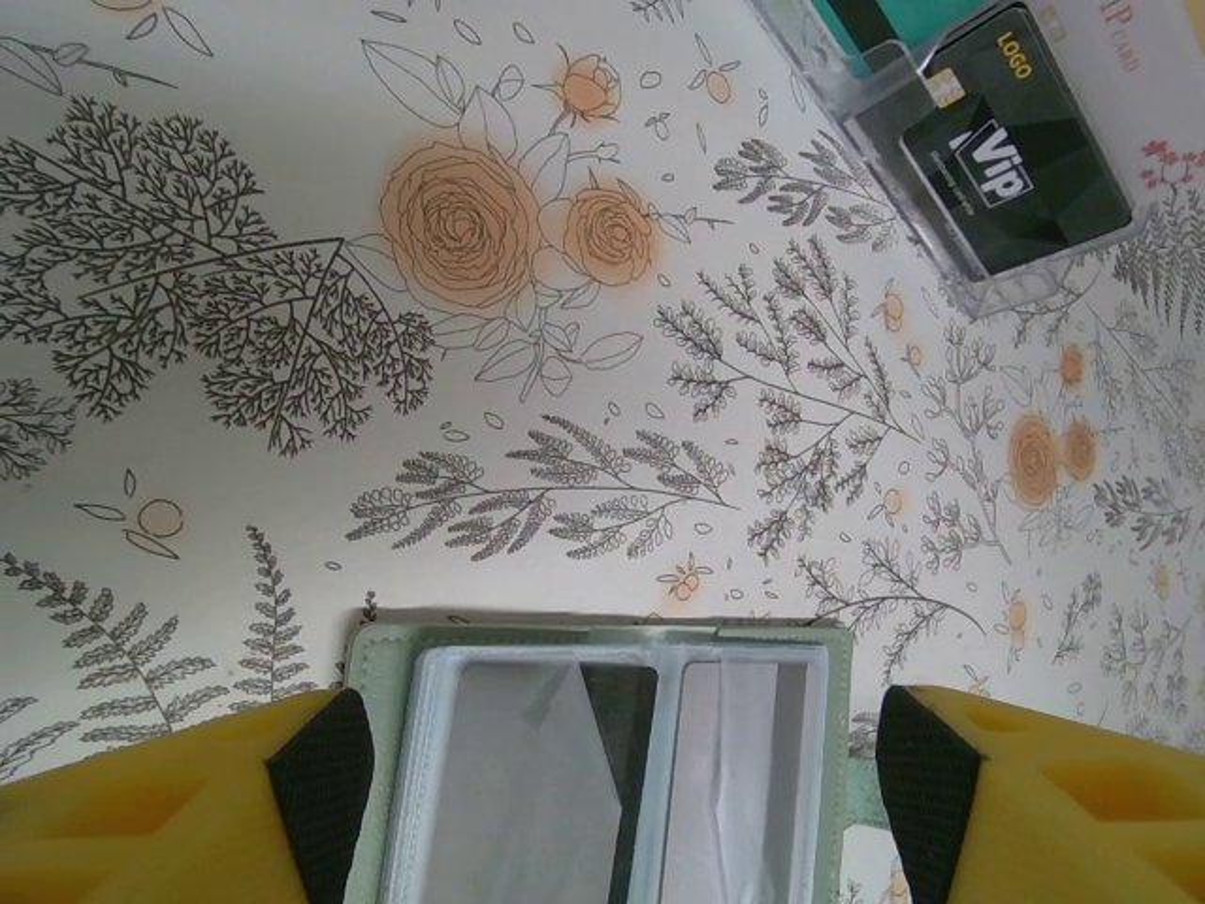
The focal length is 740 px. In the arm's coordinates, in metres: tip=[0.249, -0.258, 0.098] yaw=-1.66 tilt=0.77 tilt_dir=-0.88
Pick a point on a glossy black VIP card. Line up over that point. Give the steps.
Glossy black VIP card: at (1013, 168)
Going straight down, the gripper lands at: (413, 632)
Gap right in the picture ≈ 0.193 m
Gap up in the picture ≈ 0.137 m
Picture right, in the arm's axes = (cos(yaw), sin(yaw)) = (cos(-1.66), sin(-1.66)) = (-0.089, -0.996)
Picture up, in the arm's axes = (-sin(yaw), cos(yaw)) = (0.996, -0.089)
Move = gap right * picture right + gap up * picture up = 0.193 * (-0.089, -0.996) + 0.137 * (0.996, -0.089) = (0.119, -0.204) m
Target = tip + move = (0.249, -0.258) + (0.119, -0.204) = (0.368, -0.462) m
Distance to move = sqrt(0.119^2 + (-0.204)^2) = 0.236 m
Lined up before the move (within 0.02 m)? 0.236 >= 0.02, so no
